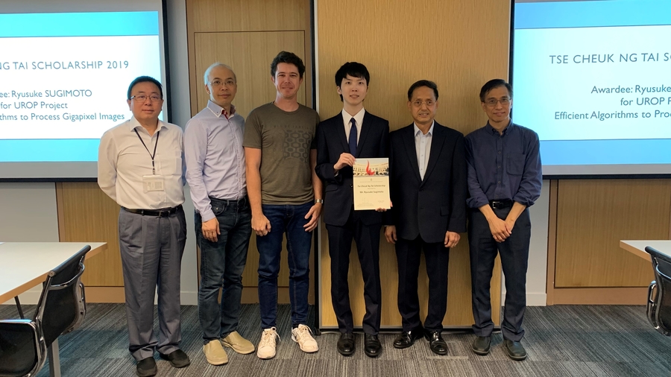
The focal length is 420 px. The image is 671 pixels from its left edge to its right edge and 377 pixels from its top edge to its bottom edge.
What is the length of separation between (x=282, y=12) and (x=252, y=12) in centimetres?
24

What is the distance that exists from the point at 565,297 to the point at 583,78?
1766 millimetres

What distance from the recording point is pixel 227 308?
2723 millimetres

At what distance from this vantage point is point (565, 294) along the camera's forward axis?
11.5ft

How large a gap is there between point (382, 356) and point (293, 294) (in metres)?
0.69

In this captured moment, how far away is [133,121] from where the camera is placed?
238 centimetres

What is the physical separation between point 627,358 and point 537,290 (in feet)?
2.92

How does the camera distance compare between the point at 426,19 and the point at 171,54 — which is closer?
the point at 426,19

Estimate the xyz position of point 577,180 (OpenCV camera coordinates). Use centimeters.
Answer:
(194, -6, 337)

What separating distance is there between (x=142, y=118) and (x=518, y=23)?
2732 mm

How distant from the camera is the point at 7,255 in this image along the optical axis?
7.27 feet

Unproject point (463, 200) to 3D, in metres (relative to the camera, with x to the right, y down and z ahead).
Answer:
(0.78, 0.08, 2.58)

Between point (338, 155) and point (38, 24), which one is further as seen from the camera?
point (38, 24)

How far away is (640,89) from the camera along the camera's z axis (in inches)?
126

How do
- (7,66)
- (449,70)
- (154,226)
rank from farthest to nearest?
(7,66), (449,70), (154,226)

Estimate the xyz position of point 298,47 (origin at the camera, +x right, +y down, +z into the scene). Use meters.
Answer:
(-0.29, -1.12, 3.36)

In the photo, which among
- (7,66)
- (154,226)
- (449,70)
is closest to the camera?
(154,226)

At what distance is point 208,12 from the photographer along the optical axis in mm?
3342

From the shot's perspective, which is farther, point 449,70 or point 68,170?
point 68,170

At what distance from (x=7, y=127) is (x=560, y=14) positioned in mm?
4410

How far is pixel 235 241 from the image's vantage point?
2.63 meters

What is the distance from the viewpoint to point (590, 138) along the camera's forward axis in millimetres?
3262

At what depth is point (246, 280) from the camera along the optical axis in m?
3.62
